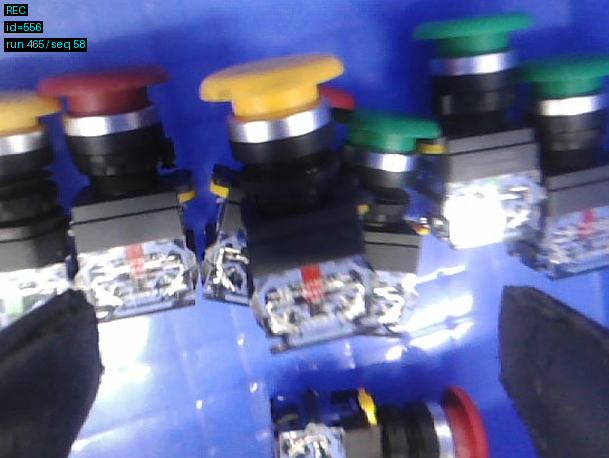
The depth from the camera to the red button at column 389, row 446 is 211 mm.
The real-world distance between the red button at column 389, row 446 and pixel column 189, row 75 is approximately 155 mm.
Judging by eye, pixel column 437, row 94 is 193 mm from the camera.
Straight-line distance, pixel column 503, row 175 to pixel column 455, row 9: 67 mm.
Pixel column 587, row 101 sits 193 mm from the camera.
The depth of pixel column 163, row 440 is 219 mm.
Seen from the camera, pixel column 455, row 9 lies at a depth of 208 mm.
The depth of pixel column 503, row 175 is 194 mm.
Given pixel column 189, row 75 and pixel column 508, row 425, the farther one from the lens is pixel column 508, row 425.
